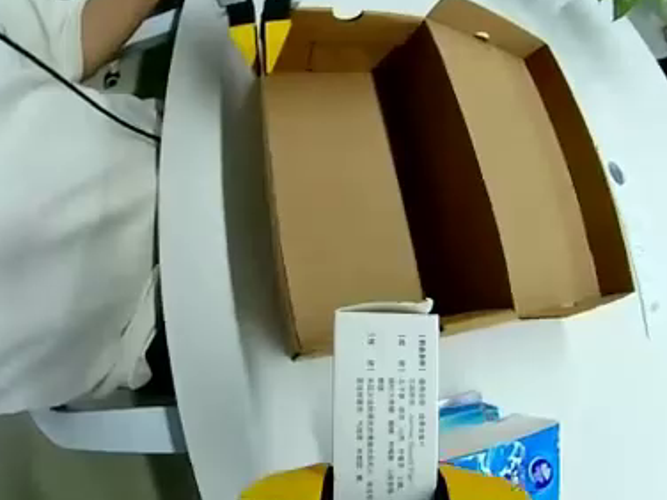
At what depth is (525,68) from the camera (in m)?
0.363

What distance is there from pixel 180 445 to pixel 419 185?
354 millimetres

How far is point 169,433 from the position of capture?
12.75 inches

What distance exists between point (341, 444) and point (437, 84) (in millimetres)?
312

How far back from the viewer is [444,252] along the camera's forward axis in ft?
1.032

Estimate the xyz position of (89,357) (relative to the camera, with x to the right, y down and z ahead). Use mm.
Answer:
(-246, 96, 302)

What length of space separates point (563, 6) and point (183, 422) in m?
1.022

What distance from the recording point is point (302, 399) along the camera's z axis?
0.913ft

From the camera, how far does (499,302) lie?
251 mm

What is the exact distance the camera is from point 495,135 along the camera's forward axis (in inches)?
11.38

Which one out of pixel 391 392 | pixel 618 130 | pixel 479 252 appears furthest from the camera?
pixel 618 130

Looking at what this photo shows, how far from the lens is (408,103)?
353 millimetres

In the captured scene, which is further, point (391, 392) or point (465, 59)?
point (465, 59)

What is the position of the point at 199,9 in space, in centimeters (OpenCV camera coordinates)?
(-17.4, -30.8, 37.9)

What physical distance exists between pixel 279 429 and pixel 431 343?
0.723ft

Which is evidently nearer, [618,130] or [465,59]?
[465,59]

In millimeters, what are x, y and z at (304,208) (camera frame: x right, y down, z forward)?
(-25, -36, 323)

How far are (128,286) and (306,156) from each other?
202 mm

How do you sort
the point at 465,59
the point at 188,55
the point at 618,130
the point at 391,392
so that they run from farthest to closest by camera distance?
the point at 618,130 > the point at 188,55 > the point at 465,59 > the point at 391,392

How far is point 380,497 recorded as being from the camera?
0.079 meters

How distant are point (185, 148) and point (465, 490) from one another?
0.339m

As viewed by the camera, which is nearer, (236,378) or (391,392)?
(391,392)

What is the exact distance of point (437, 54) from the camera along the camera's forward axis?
0.301 metres
